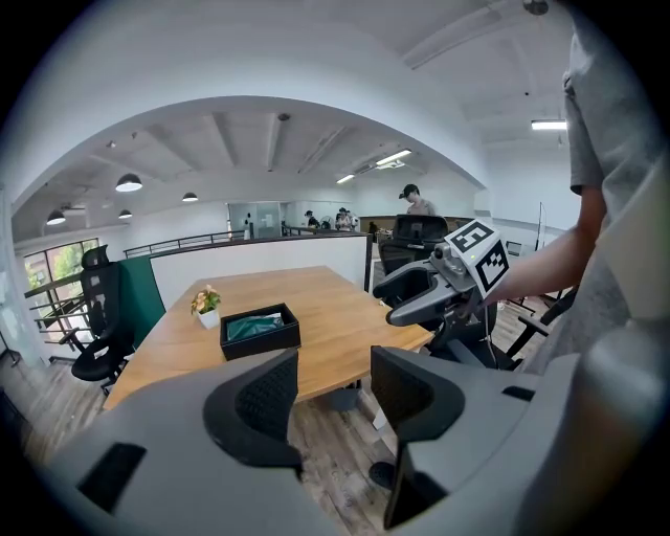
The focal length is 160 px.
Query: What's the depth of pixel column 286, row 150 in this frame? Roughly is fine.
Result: 4.1 m
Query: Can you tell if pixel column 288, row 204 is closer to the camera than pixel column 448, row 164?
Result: no
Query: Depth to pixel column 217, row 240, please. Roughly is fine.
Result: 4.9 m
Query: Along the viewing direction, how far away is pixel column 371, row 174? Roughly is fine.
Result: 5.4 m
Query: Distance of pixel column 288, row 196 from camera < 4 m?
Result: no
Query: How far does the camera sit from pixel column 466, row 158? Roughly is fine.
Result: 1.9 m
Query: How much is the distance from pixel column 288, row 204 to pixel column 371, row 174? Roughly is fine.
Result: 3.3 m
